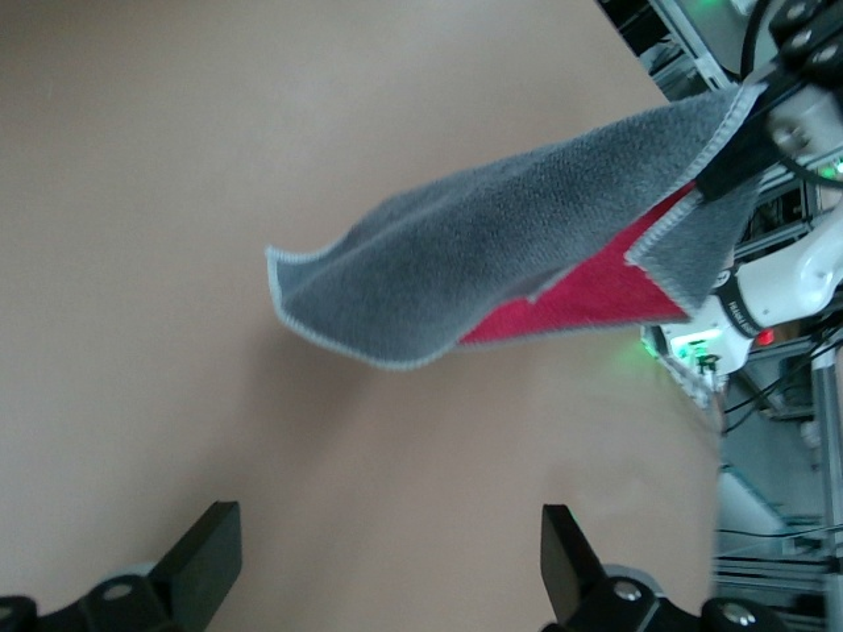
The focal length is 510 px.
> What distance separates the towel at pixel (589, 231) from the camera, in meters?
0.243 meters
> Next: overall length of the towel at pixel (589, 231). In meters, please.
0.277 meters
